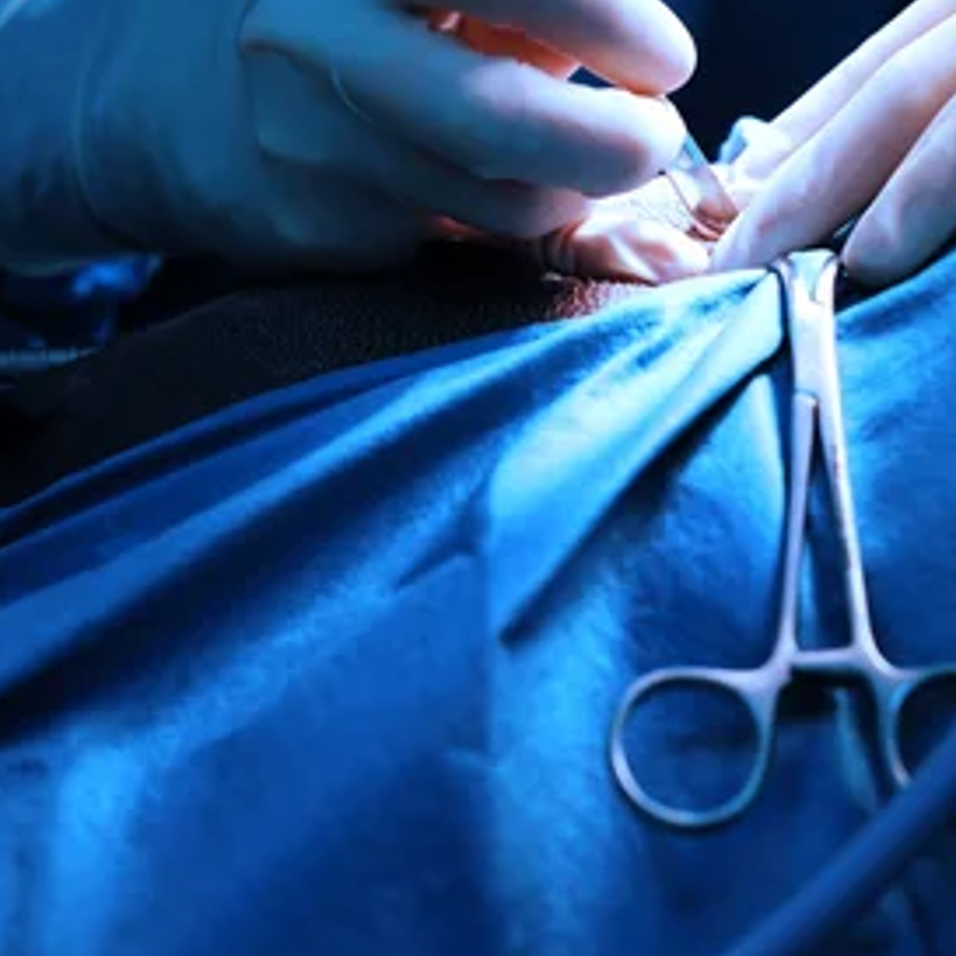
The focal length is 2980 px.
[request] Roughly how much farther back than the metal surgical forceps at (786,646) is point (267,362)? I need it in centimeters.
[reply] 8.6
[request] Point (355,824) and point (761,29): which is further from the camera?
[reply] point (761,29)
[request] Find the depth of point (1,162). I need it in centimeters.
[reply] 79.4
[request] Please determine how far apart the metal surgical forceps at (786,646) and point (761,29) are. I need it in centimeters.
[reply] 33.8
